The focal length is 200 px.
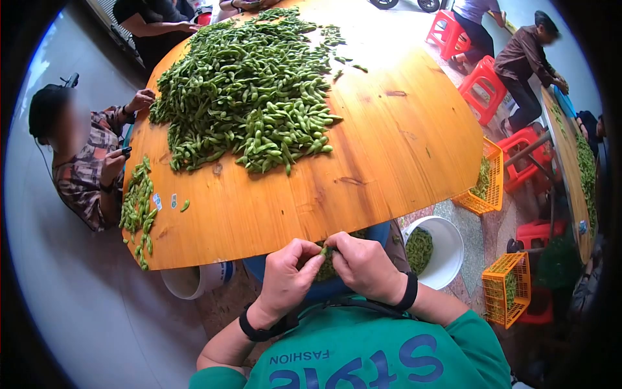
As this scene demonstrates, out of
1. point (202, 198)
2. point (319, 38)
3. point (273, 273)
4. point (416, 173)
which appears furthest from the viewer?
point (319, 38)

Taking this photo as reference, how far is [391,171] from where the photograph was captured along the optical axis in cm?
34.6

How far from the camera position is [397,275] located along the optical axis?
0.249 meters

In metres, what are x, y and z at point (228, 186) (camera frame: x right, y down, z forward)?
(-0.163, -0.006, 0.384)

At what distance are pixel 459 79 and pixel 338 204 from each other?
2146 millimetres

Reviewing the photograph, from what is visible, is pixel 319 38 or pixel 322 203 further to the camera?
pixel 319 38

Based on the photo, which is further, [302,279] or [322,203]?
[322,203]

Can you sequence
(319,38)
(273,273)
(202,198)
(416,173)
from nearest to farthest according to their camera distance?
(273,273) < (416,173) < (202,198) < (319,38)

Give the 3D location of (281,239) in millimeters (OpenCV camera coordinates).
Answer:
(-47, 88, 341)

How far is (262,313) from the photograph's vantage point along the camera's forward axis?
0.242 metres

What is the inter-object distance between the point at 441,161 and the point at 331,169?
0.229 meters

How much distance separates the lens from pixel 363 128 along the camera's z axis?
14.86 inches

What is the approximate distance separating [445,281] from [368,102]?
819 mm

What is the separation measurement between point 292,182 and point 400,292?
261 millimetres

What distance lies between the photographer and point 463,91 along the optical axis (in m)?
1.144

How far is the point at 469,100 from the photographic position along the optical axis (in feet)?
3.697

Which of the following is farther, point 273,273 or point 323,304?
point 323,304

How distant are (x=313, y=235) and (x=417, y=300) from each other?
206 mm

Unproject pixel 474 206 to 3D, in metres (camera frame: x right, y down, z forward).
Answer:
(1.120, 0.117, 0.995)

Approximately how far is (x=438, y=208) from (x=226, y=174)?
1.203 metres

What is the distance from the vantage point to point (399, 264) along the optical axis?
1.661ft

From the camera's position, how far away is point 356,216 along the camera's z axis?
1.088 ft

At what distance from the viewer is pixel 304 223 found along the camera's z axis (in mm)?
343
